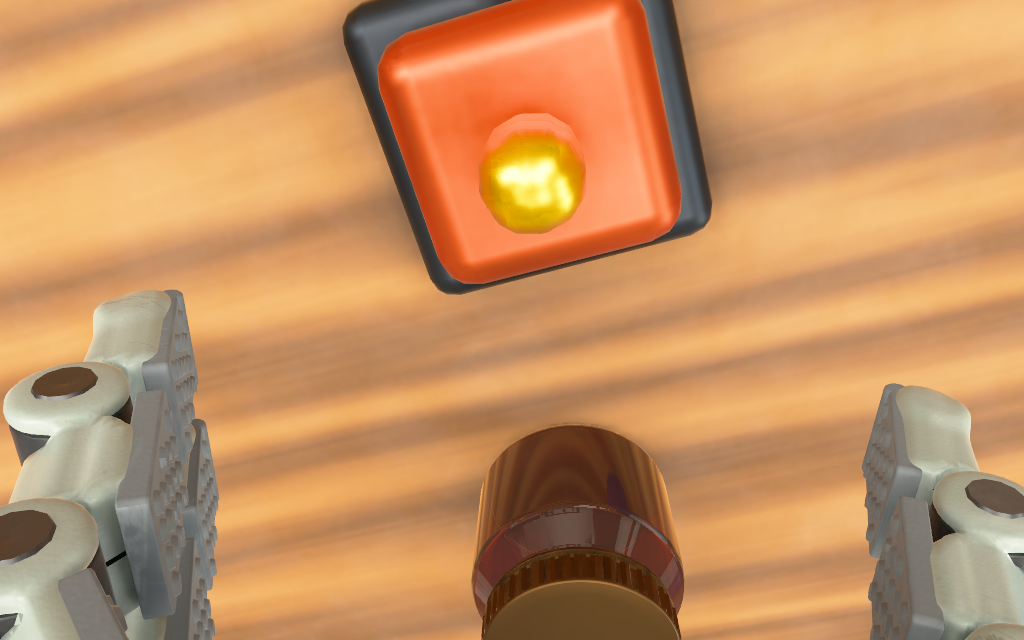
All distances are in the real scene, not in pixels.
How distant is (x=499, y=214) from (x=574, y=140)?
0.031 metres

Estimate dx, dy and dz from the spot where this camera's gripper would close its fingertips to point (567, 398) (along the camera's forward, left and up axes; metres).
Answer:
(0.203, -0.020, -0.017)

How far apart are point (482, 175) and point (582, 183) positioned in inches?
1.06

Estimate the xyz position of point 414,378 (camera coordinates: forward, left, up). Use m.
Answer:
(0.346, 0.042, -0.025)

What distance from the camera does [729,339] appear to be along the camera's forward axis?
13.10 inches

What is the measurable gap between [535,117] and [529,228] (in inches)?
1.30

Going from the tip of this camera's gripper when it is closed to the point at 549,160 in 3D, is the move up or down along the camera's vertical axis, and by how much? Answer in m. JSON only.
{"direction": "up", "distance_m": 0.058}

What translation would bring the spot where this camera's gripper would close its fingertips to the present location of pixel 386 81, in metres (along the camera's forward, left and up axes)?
(0.102, 0.043, 0.089)

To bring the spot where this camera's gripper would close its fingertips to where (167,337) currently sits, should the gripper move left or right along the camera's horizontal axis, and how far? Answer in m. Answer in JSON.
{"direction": "left", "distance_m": 0.056}

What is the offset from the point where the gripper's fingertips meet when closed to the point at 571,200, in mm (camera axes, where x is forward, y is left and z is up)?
(71, -12, 48)

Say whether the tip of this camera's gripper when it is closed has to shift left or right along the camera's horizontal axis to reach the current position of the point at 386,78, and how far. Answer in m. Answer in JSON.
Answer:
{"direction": "left", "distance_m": 0.043}

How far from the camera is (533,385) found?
1.134ft

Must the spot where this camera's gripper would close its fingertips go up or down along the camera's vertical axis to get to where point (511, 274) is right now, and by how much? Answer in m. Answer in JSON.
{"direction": "up", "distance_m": 0.032}

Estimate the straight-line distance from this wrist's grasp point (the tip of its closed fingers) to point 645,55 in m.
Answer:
0.141

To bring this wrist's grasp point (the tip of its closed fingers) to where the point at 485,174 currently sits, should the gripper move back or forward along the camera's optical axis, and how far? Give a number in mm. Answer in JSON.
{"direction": "forward", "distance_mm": 70}

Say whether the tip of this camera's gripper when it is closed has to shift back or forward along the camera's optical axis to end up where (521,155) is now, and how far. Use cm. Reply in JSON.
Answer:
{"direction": "forward", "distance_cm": 6.5}

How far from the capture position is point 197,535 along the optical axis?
0.128m

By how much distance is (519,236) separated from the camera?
0.863 ft

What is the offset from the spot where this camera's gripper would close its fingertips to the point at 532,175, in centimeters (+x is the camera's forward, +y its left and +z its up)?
(6.4, -0.1, 5.4)

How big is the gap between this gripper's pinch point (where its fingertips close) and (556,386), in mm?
201
